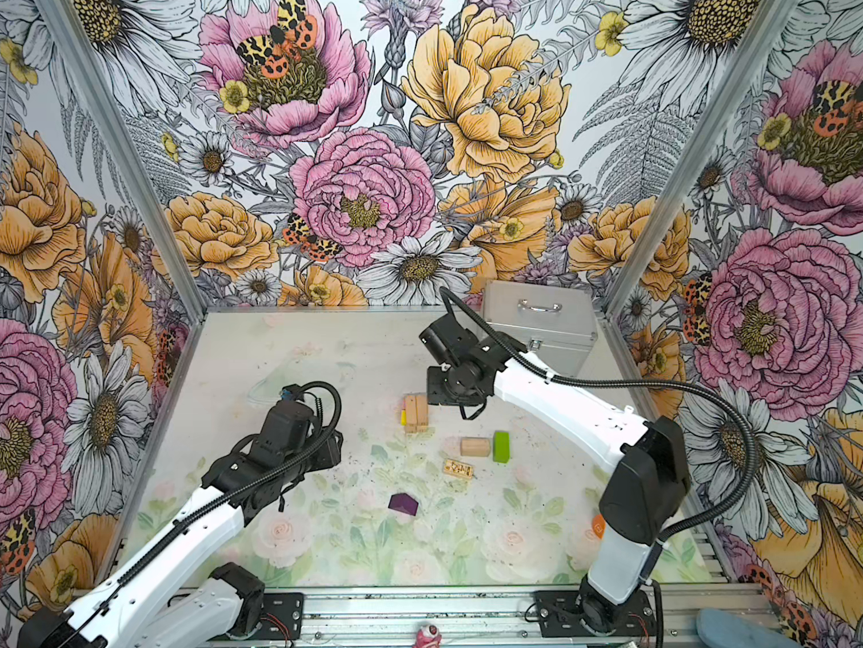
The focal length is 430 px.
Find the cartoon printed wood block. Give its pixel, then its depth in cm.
(459, 469), 91.7 cm
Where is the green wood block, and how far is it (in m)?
(502, 441), 0.945 m
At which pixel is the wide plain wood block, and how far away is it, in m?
(470, 446), 0.935 m
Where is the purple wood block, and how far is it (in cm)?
(406, 504), 87.7 cm
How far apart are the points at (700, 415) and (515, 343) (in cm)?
61.4
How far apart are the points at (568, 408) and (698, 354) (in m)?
0.628
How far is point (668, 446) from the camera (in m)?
0.497
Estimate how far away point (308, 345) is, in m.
1.157
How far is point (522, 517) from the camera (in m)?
0.871
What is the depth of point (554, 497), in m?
0.894
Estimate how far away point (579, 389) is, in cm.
53.5
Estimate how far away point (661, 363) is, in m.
1.069
